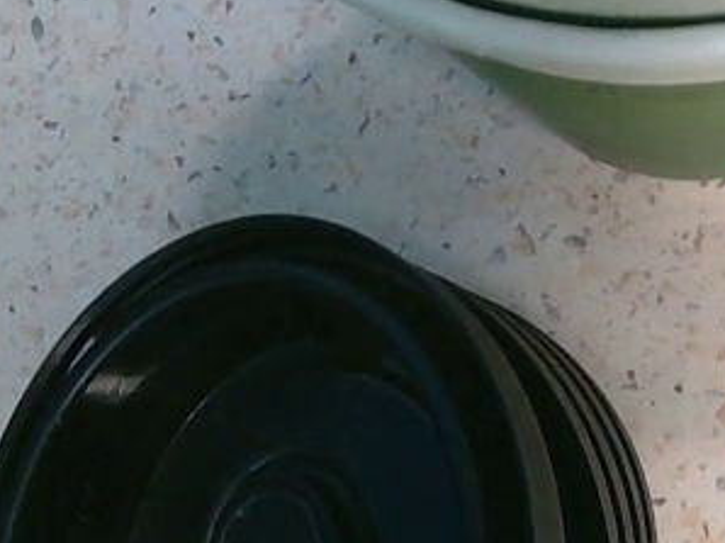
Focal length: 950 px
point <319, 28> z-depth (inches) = 7.6
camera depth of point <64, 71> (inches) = 8.4
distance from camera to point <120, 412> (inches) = 5.6
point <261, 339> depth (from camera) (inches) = 5.4
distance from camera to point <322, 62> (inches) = 7.6
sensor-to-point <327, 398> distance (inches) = 5.4
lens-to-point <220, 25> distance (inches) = 7.9
